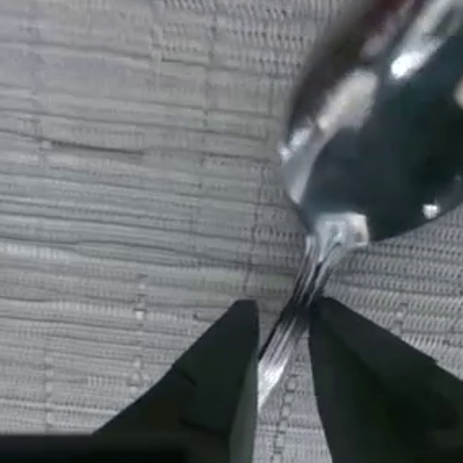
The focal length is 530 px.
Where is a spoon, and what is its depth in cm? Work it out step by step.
Pixel: (434, 87)
Opposite edges: (312, 52), (462, 203)
Size in pixels = sqrt((462 - 312)**2 + (203 - 52)**2) = 213 px
Actual size ~ 4.0 cm
Depth = focal length * actual size / size in pixels = 530 * 4.0 / 213 = 10.0 cm
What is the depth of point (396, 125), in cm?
9.3
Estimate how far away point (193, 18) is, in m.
0.093
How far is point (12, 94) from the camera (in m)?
0.097
